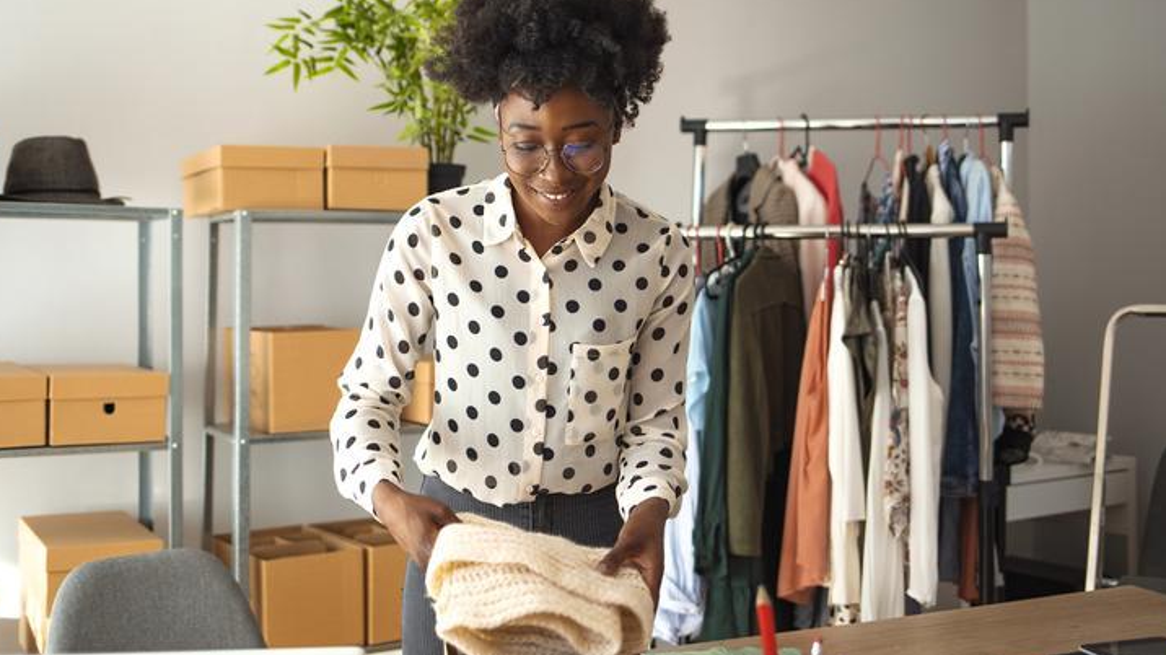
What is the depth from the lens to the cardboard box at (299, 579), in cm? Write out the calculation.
Edges: (307, 527), (307, 647)
Physical size parallel to the image plane ≈ 29.7 cm
Size in the image = 647 - 527 = 120 px
Focal length ≈ 1270 px
Depth = focal length * physical size / size in the image = 1270 * 29.7 / 120 = 314.3 cm
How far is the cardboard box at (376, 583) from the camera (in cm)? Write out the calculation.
Edges: (343, 521), (399, 642)
Physical size parallel to the image plane ≈ 33.9 cm
Size in the image = sqrt((399 - 343)^2 + (642 - 521)^2) = 133 px
Depth = focal length * physical size / size in the image = 1270 * 33.9 / 133 = 323.7 cm
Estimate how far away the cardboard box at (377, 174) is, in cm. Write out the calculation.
Edges: (325, 177), (428, 179)
Physical size parallel to the image plane ≈ 25.9 cm
Size in the image = sqrt((428 - 325)^2 + (179 - 177)^2) = 103 px
Depth = focal length * physical size / size in the image = 1270 * 25.9 / 103 = 319.3 cm
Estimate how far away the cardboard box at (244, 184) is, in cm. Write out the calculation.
Edges: (181, 181), (325, 174)
Physical size parallel to the image plane ≈ 35.4 cm
Size in the image = sqrt((325 - 181)^2 + (181 - 174)^2) = 144 px
Depth = focal length * physical size / size in the image = 1270 * 35.4 / 144 = 312.2 cm
